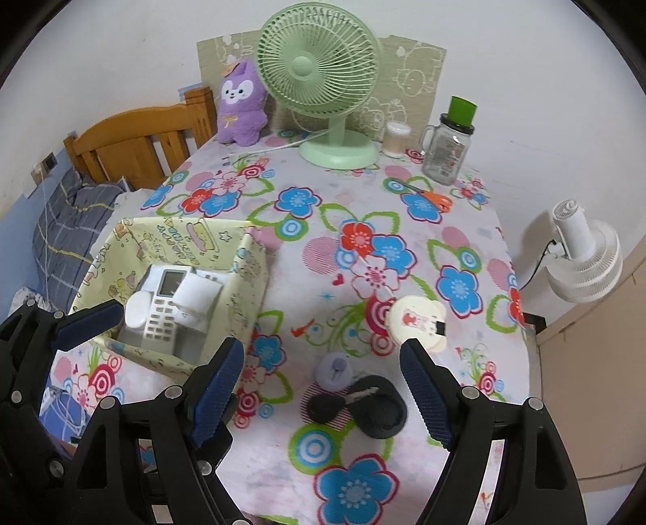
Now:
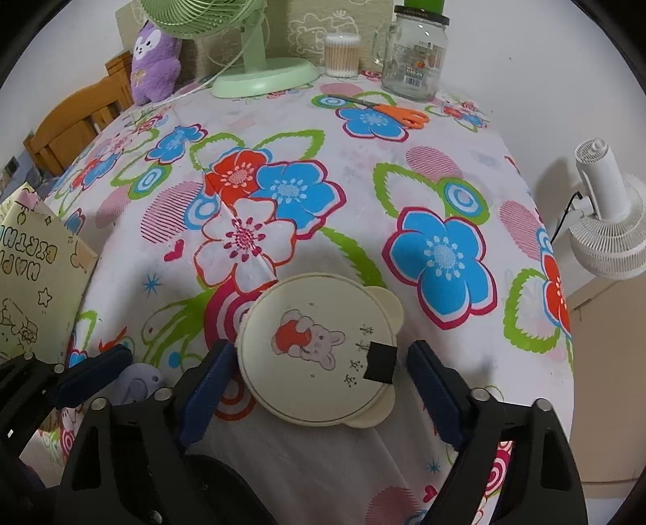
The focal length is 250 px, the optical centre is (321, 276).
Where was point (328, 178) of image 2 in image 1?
[407, 247]
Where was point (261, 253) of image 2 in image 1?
[385, 284]
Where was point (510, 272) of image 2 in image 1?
[490, 296]
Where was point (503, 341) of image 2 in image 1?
[486, 326]
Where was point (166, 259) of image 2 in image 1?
[334, 283]
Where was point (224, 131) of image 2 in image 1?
[335, 202]
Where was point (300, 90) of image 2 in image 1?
[372, 171]
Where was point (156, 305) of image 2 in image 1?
[334, 307]
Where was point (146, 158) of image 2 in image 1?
[276, 208]
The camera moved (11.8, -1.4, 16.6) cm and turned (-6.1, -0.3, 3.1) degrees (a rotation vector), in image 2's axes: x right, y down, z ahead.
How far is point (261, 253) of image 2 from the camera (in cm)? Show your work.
Same point in image 1: (385, 284)
Lens distortion: small
Corrected for the turn = (385, 284) rotated by (6.1, 0.3, -3.1) degrees = (386, 254)
Shift in x = 386 - 261 = 125 px
Pixels from centre = 386 - 321 = 65 px
Depth = (focal length * move right - pixels from centre * move ahead) / shift = (250 * 11.8 - 65 * 16.6) / 125 = (2950 - 1079) / 125 = 1871 / 125 = 15.0 cm
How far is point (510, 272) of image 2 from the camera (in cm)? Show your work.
Same point in image 1: (490, 296)
Lens distortion: too large to triangulate
Estimated depth ~ 13.6 cm
